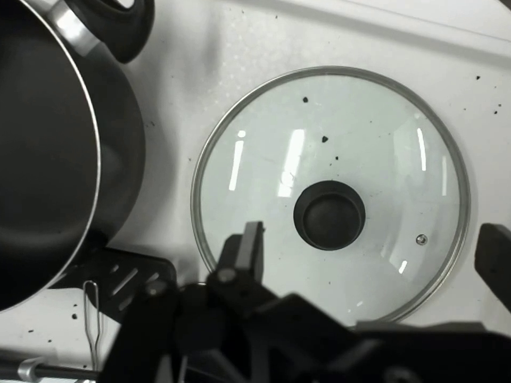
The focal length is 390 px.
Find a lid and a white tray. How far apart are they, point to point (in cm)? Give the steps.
Lid: at (330, 163), depth: about 35.0 cm
White tray: at (222, 47), depth: about 34.1 cm
Difference across the image: about 13.9 cm
Depth difference = 35.0 - 34.1 = 0.9 cm
Distance = sqrt(difference across the image^2 + depth difference^2) = sqrt(13.9^2 + 0.9^2) = 13.9 cm
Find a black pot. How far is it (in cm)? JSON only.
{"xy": [49, 140], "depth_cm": 36.9}
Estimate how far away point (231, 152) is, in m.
0.35
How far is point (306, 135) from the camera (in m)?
0.35
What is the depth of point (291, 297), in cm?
9.9
